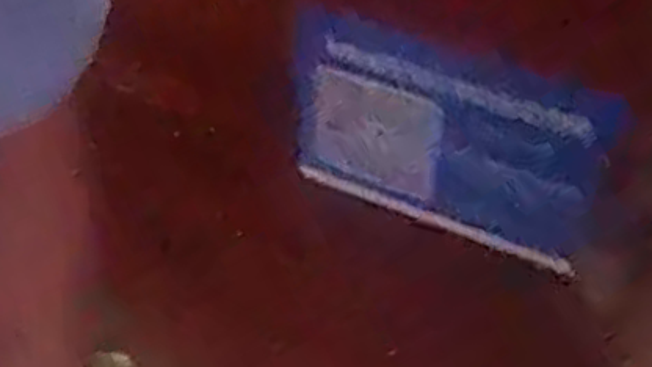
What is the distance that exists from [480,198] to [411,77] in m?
0.10

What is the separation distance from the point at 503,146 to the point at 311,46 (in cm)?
13.3

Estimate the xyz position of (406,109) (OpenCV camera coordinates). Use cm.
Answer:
(5.0, -4.7, 63.6)

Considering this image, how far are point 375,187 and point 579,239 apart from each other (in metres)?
0.14

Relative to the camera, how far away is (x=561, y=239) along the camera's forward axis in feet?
2.16

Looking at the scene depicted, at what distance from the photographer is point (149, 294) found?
0.76m

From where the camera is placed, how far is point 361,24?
1.982ft

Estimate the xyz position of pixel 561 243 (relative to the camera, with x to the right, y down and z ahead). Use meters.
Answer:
(0.150, 0.039, 0.660)

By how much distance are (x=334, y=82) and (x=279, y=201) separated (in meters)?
0.14

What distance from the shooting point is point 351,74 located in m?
0.64

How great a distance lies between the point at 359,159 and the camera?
68.6cm

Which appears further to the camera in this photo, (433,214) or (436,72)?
(433,214)

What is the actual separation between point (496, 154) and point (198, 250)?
250mm

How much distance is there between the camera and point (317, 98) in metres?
0.66

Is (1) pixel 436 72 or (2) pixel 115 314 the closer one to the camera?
(1) pixel 436 72

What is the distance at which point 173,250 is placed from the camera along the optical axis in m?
0.75

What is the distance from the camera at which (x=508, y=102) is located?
59.7cm

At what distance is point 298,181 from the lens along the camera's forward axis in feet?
2.41

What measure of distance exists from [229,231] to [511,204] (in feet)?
0.72

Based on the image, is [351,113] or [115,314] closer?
[351,113]

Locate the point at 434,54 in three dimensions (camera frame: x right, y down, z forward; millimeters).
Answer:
(63, -76, 599)
